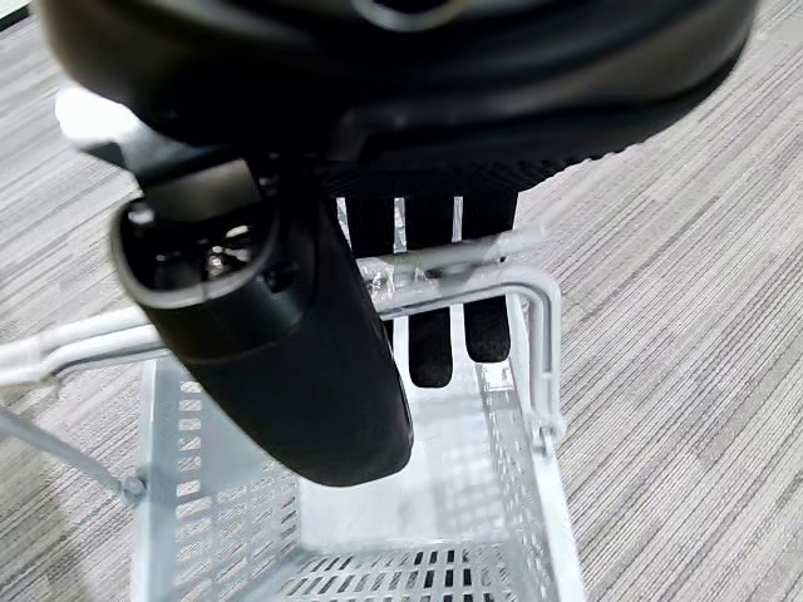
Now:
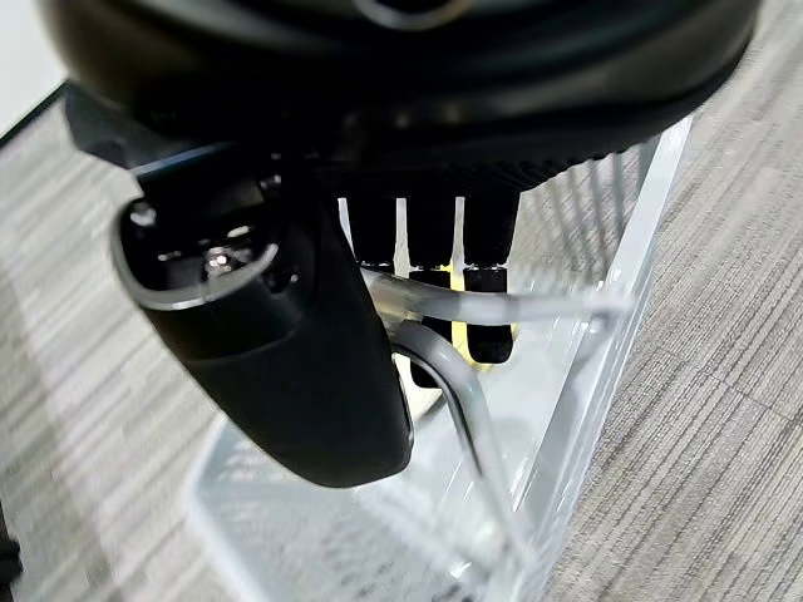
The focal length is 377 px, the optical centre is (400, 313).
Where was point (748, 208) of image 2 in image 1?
[589, 177]
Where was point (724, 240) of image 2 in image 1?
[566, 196]
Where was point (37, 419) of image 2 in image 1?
out of view
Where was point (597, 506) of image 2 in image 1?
hidden
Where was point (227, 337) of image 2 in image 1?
on the gripper
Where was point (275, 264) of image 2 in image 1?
on the gripper
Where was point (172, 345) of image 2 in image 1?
on the gripper
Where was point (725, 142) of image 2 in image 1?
hidden
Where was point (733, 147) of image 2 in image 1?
hidden
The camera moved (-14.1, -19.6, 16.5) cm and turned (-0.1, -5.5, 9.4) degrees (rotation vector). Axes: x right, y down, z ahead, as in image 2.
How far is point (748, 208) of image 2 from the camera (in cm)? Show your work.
Same point in image 1: (589, 177)
Lens distortion: small
With the camera's turn undone = (589, 177) rotated by (0.1, 5.5, -9.4) degrees = (610, 135)
Disparity in x = 610 - 748 = -138 px
Pixels from centre = 610 - 400 = 210 px
Depth = (focal length · move right - pixels from centre · move ahead) / disparity = (377 · (-14.1) - 210 · 16.5) / (-138) = (-5315.7 - 3465) / (-138) = -8780.7 / (-138) = 63.6 cm
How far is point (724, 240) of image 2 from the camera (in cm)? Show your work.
Same point in image 1: (566, 196)
Lens distortion: small
With the camera's turn undone = (566, 196) rotated by (0.1, 5.5, -9.4) degrees = (588, 160)
Disparity in x = 588 - 724 = -136 px
Pixels from centre = 588 - 400 = 188 px
Depth = (focal length · move right - pixels from centre · move ahead) / disparity = (377 · (-14.1) - 188 · 16.5) / (-136) = (-5315.7 - 3102) / (-136) = -8417.7 / (-136) = 61.9 cm
